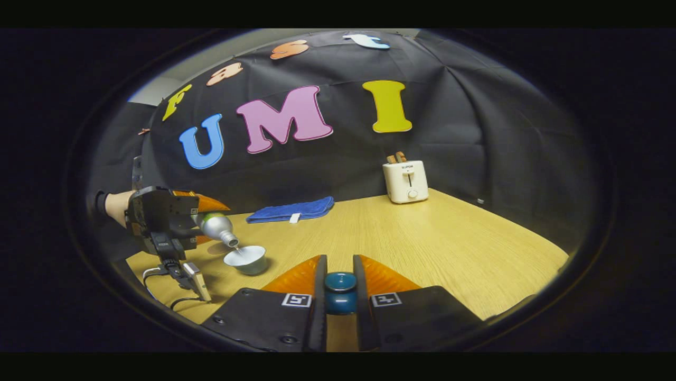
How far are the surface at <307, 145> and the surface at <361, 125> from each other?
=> Approx. 223 mm
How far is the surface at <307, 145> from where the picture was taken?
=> Approx. 609 mm
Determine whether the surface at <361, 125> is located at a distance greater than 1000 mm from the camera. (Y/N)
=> N
